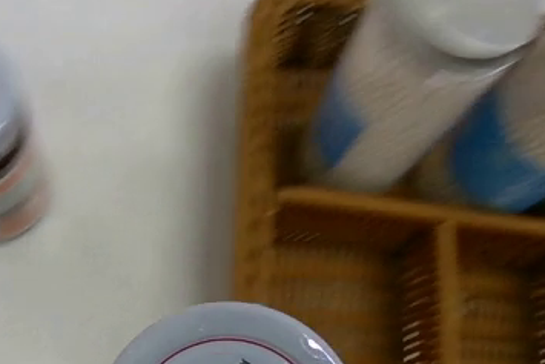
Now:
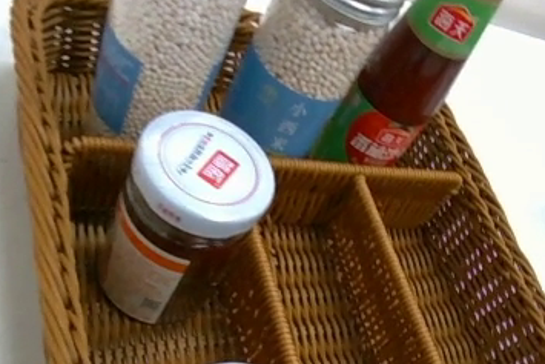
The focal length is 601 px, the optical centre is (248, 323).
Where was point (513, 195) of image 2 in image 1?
out of view
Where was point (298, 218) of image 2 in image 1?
[507, 262]
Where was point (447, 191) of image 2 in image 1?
out of view
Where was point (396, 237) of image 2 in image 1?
out of view
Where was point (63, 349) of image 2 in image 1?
out of view
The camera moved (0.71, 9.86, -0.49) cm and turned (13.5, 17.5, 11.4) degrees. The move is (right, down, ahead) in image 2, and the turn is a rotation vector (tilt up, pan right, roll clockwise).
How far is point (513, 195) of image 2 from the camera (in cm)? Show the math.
Match in image 1: out of view, so can't triangulate
Depth by eye ≈ 52.4 cm
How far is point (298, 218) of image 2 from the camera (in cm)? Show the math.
Match in image 1: (507, 262)
Lens distortion: small
Corrected for the turn = (507, 262) rotated by (-13.5, -17.5, -11.4) degrees = (307, 375)
Parallax in y = 375 - 218 = 157 px
Pixels from centre = 375 - 323 = 52 px
Depth = (focal length × move down - pixels from centre × move ahead) / parallax = (601 × 9.86 - 52 × (-0.49)) / 157 = (5925.86 - (-25.48)) / 157 = 5951.34 / 157 = 37.9 cm
